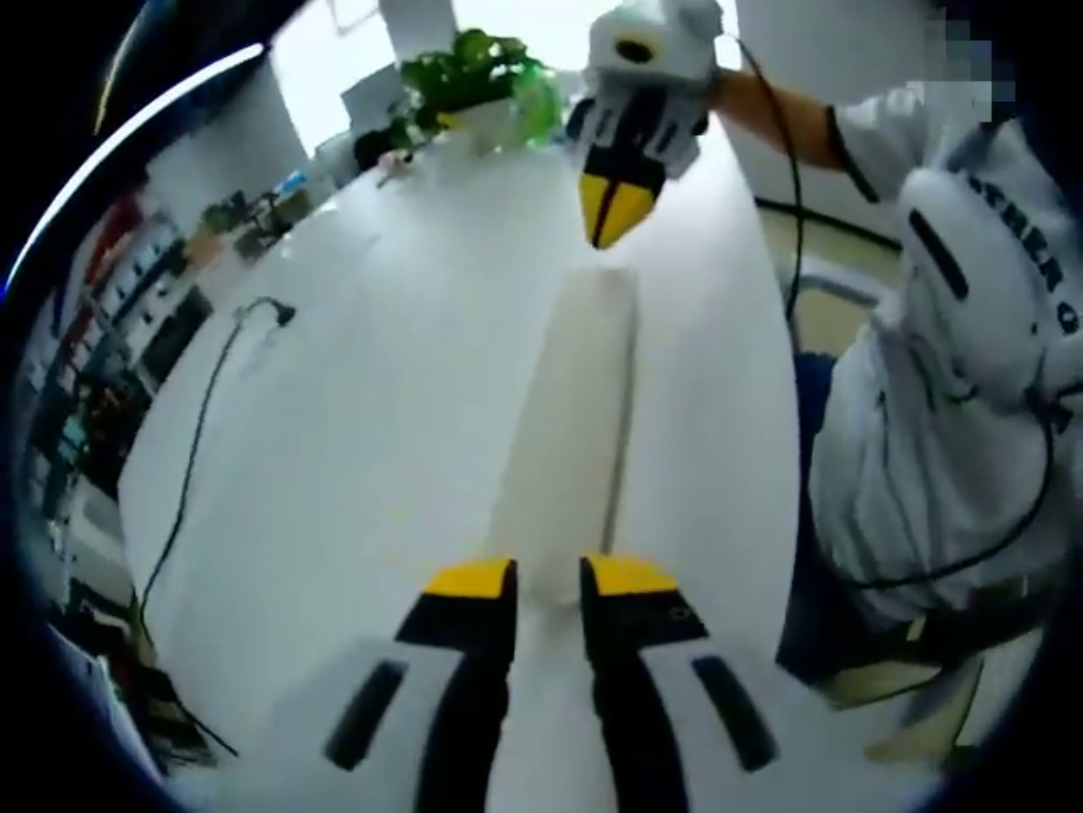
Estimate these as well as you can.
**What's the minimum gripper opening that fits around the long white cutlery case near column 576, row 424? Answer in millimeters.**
Looks like 68mm.

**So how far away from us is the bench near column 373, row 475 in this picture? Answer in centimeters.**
That's 22.5cm.

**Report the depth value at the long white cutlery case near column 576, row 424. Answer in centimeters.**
Roughly 22.0cm from the viewpoint.

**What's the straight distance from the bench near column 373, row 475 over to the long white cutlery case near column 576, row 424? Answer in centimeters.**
Just about 14.7cm.

